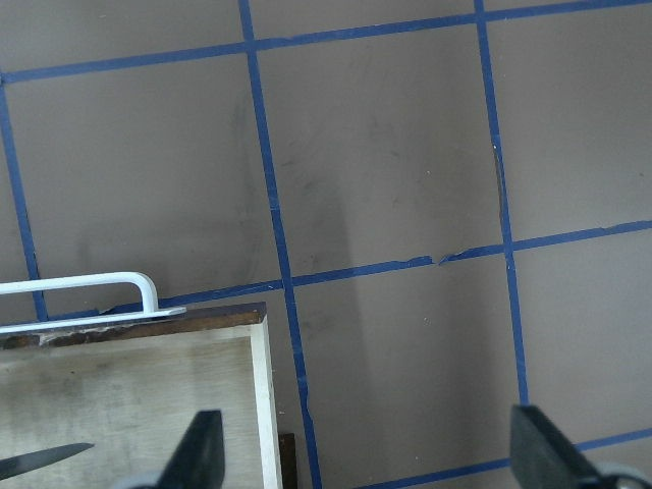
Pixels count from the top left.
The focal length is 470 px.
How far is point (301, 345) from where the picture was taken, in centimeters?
around 49.3 cm
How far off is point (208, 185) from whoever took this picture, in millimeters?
around 473 mm
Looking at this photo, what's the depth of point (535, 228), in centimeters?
around 50.6 cm
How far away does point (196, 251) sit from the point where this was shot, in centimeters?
around 47.7 cm
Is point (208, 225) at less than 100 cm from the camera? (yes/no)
yes
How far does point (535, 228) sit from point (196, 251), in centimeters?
around 35.8 cm
